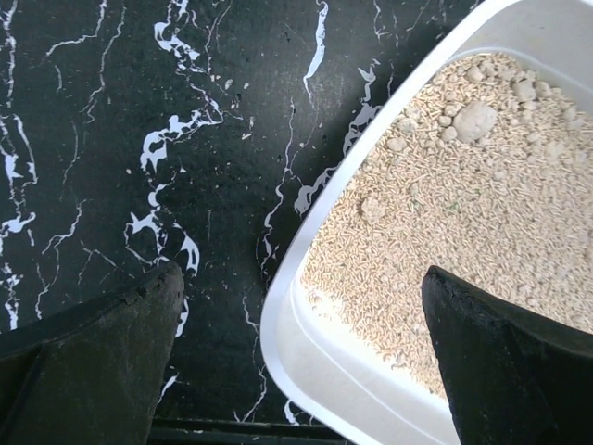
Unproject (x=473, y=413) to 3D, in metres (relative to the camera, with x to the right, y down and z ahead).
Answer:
(0.047, 0.050, 0.102)

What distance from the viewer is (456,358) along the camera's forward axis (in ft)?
0.372

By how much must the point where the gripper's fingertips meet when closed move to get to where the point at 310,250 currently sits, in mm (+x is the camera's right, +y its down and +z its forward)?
(9, 1, 136)

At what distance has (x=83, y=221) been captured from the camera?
275 millimetres

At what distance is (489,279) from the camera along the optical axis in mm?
296

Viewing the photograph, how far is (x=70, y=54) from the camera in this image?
0.831 feet

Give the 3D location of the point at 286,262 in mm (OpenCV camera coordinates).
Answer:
(-5, 21, 212)

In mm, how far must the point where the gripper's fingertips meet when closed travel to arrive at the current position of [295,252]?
62

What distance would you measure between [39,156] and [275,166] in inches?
6.07

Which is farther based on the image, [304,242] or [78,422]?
[304,242]

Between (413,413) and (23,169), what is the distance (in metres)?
0.326

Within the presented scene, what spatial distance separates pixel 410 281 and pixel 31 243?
0.879ft

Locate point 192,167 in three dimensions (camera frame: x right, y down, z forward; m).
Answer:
(-0.070, -0.037, 0.274)

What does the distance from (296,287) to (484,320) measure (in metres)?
0.199

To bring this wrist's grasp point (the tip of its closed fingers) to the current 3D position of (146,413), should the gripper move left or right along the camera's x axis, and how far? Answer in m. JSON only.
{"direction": "left", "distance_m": 0.046}

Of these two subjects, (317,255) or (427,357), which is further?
(427,357)

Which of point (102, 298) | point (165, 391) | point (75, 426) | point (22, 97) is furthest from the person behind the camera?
point (165, 391)

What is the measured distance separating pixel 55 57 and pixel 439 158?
257 millimetres

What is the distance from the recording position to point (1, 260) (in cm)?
27.6

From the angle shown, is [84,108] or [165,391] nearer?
[84,108]

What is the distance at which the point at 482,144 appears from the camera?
0.267 meters

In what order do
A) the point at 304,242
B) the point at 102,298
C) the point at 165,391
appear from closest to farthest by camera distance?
the point at 102,298, the point at 304,242, the point at 165,391

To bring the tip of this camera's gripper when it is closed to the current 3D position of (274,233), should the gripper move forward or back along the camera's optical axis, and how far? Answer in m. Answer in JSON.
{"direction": "forward", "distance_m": 0.140}

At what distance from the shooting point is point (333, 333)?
30.3 centimetres

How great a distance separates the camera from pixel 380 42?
26.8 centimetres

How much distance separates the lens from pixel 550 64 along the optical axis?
9.89 inches

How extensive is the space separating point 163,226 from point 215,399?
14.2 centimetres
